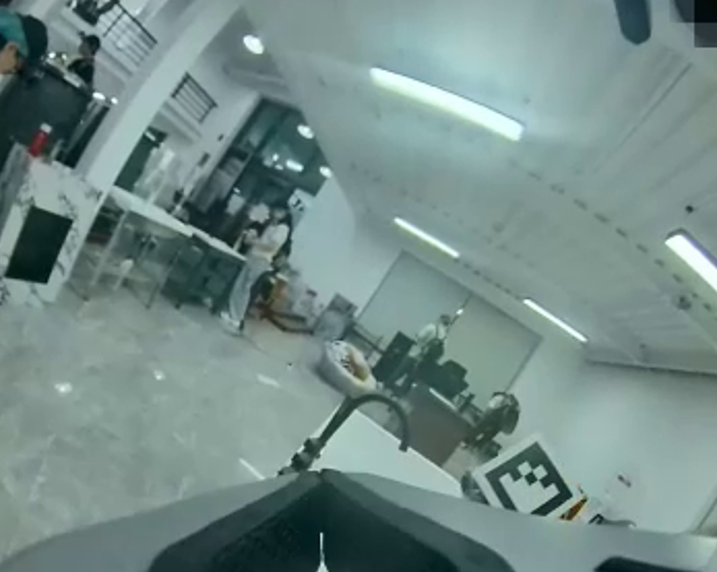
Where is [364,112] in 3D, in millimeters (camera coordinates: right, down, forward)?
(109, -1980, 3395)

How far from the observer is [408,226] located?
5206mm

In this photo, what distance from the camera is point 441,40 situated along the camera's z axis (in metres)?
2.00

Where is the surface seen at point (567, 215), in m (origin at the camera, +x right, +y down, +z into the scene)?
(2.138, -0.743, 2.980)

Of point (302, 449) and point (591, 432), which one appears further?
point (591, 432)

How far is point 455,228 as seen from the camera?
194.05 inches

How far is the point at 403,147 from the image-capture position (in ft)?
12.08

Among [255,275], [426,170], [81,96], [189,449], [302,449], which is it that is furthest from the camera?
[426,170]

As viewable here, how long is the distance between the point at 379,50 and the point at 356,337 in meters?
4.08

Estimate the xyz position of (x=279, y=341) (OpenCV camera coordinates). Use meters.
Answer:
(-1.053, 0.752, 4.069)

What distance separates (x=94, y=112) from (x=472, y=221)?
454.0 centimetres

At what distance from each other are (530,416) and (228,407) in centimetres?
504.6

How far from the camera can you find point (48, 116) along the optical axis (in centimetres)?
136.9

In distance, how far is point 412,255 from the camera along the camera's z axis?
17.646 ft

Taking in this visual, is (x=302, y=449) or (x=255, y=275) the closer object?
(x=302, y=449)

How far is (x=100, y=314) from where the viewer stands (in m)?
1.73

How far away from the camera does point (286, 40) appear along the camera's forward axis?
2.71 m

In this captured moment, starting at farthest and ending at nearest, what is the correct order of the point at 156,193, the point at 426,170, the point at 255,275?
the point at 426,170 > the point at 255,275 > the point at 156,193

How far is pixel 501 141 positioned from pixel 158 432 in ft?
10.96

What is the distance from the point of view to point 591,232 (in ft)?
9.59

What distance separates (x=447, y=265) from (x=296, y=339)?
2.79 metres

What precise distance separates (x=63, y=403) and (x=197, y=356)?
126.9 centimetres

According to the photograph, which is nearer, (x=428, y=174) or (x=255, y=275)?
(x=255, y=275)
